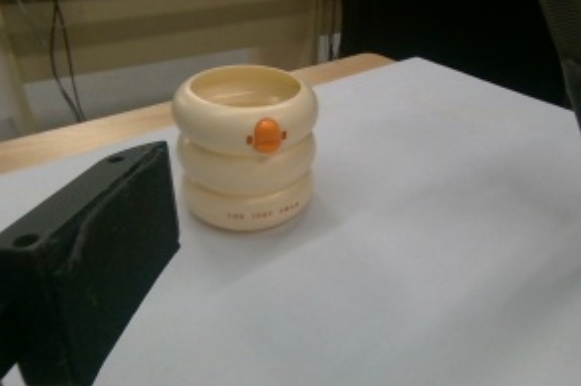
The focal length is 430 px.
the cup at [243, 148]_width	98 millimetres
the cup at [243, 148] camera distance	277 millimetres
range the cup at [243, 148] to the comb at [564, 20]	208 millimetres
